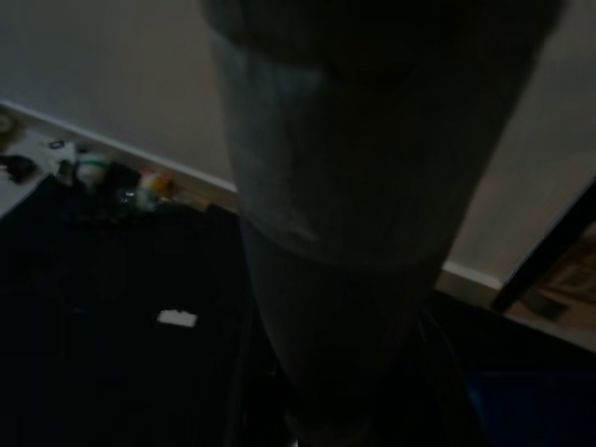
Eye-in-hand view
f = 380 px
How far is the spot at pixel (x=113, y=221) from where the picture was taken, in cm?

79.4 centimetres, roughly.

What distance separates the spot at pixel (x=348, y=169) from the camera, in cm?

The depth is 6.7 centimetres.

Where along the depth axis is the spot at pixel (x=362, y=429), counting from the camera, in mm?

Somewhere near 76 millimetres.

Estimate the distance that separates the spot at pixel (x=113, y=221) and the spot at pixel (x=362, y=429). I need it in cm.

My estimate is 82.7 centimetres.

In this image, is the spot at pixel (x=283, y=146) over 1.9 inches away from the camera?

Yes

